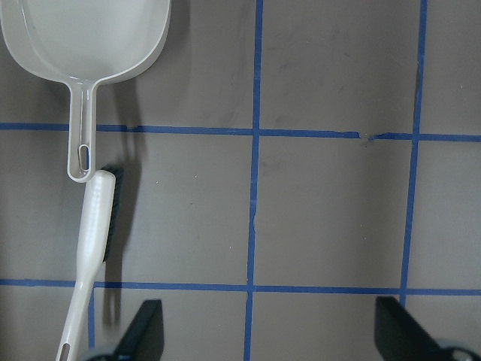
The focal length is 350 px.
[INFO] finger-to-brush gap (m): 0.357
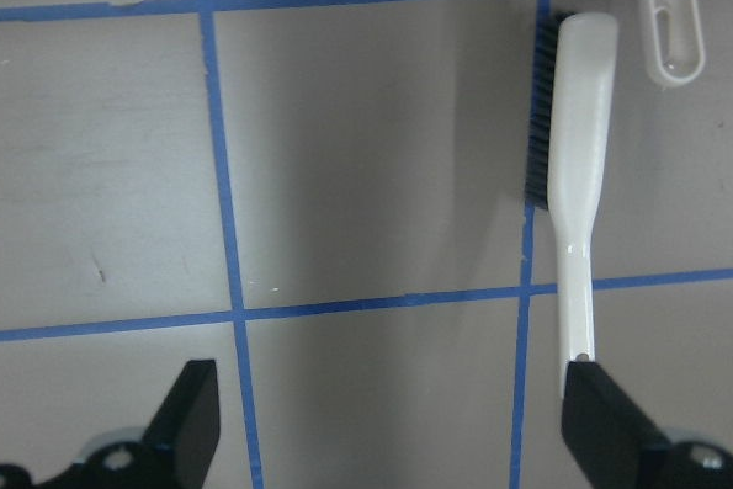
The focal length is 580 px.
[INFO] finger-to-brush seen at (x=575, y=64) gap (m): 0.296
